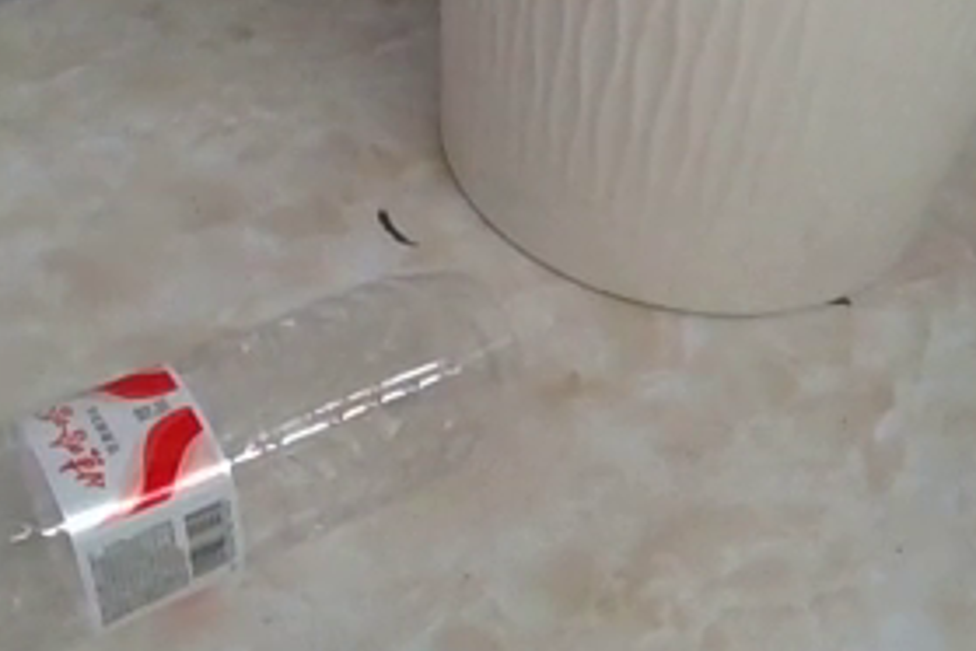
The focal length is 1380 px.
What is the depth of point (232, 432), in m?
0.406
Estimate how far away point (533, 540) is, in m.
0.455
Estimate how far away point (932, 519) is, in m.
0.472
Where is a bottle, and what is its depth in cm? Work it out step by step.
Position in the image: (131, 491)
Edge pixels: (118, 380), (201, 585)
Size in pixels = √((201 - 118)² + (585 - 380)²) = 221 px
True size ≈ 6.5 cm
Depth = focal length × true size / size in pixels = 1380 × 6.5 / 221 = 40.6 cm
